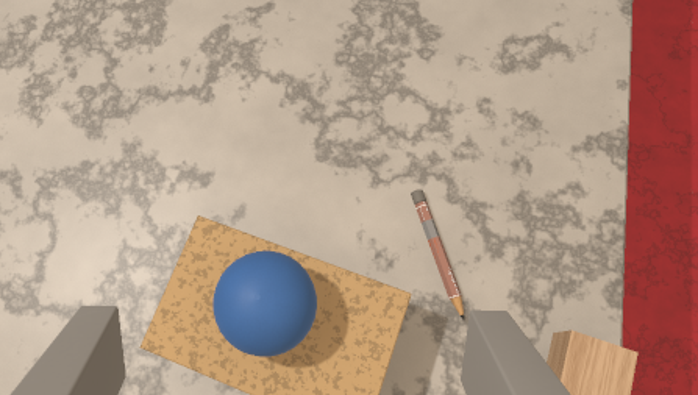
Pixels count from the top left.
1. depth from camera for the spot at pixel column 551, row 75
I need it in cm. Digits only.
44.6
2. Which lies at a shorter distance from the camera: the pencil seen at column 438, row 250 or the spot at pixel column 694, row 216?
pencil seen at column 438, row 250
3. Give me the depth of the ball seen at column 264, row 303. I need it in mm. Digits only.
280
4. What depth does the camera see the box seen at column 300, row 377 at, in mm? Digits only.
325
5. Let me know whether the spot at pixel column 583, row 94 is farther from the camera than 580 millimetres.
no
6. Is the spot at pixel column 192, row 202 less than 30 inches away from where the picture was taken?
yes
